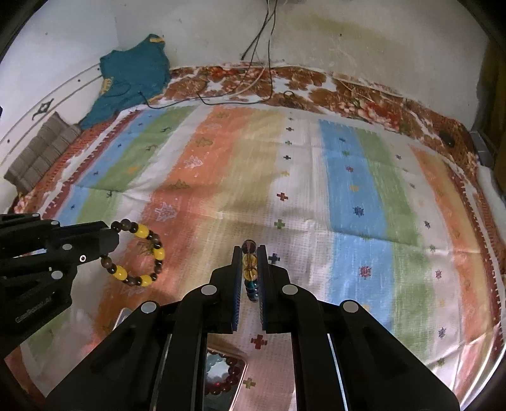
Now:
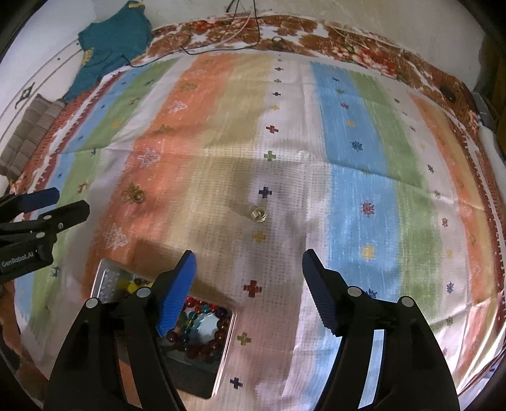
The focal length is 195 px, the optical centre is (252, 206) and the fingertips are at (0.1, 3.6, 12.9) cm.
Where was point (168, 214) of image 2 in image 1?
[184, 271]
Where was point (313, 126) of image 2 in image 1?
[320, 193]
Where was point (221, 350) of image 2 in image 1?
[232, 391]
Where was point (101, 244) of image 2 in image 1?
[115, 289]
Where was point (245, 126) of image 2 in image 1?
[257, 192]
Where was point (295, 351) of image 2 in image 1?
[294, 394]
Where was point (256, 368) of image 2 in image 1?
[259, 408]
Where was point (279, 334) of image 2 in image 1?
[281, 380]
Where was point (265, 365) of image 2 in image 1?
[267, 405]
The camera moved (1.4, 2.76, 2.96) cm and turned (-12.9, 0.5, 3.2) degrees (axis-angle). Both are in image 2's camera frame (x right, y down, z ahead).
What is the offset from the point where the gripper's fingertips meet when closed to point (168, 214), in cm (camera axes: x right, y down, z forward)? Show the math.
Match in image 1: (184, 271)
Lens distortion: small
Without the rotation = (184, 271) rotated by (12.9, -0.5, -3.2) degrees = (188, 229)
Shift in x = 188 - 168 = 20 px
Pixels from centre = 188 - 252 = -64 px
Depth = (focal length × move right - pixels from centre × move ahead) / shift = (195 × 1.4 - (-64) × 2.96) / 20 = (273 - (-189.44)) / 20 = 462.44 / 20 = 23.1 cm
Right of the camera ≈ -10.6 cm
Down from the camera ≈ 1.0 cm
Offset = (right, down, depth) - fingertips = (-10.6, 1.0, 23.1) - (0.1, 3.6, 12.9) = (-10.7, -2.6, 10.2) cm
Between the fingers? no
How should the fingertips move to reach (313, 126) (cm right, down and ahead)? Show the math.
Match in image 1: (320, 193)
Lens distortion: too large to triangulate
Depth ≈ 29.3 cm
Right of the camera ≈ 10.2 cm
Down from the camera ≈ -13.2 cm
Offset = (right, down, depth) - fingertips = (10.2, -13.2, 29.3) - (0.1, 3.6, 12.9) = (10.1, -16.8, 16.4) cm
Between the fingers? no
